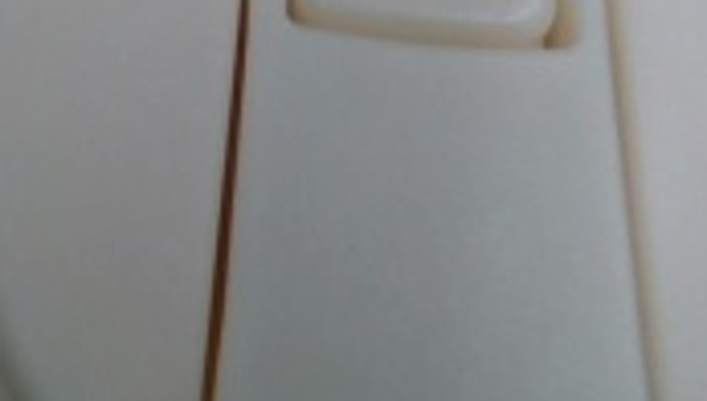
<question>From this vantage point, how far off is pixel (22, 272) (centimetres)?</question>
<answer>5.3 cm.</answer>
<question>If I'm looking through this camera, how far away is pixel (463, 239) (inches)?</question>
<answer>2.2 in.</answer>
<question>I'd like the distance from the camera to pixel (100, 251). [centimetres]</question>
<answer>5.4 cm.</answer>
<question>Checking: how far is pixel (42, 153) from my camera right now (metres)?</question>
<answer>0.055 m.</answer>
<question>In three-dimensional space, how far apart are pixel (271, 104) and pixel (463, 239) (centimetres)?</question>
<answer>1.5 cm.</answer>
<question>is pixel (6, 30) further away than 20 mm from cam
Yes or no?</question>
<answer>Yes.</answer>
